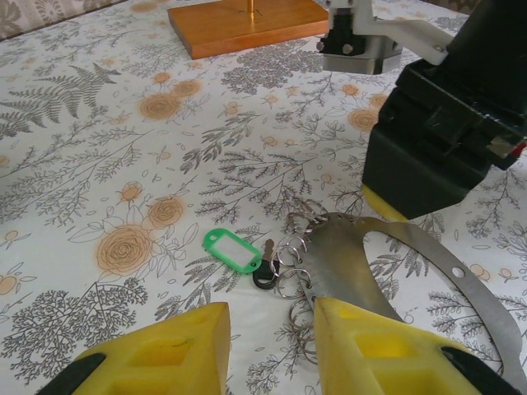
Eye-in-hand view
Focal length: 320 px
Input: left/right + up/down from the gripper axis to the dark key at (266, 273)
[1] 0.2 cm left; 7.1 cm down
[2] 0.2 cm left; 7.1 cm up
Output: 1
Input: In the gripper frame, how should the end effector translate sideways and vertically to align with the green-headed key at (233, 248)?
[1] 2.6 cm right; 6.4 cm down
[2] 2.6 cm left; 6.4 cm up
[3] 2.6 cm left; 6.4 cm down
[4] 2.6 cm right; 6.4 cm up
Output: 3
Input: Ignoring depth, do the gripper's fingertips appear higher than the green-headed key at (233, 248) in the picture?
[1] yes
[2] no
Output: 2
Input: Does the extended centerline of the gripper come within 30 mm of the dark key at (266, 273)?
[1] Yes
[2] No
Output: 2
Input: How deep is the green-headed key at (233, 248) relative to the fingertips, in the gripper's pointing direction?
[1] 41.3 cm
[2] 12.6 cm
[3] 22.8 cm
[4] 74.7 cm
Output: 2
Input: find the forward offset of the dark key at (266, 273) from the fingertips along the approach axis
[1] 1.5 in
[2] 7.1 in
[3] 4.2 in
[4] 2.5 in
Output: 3
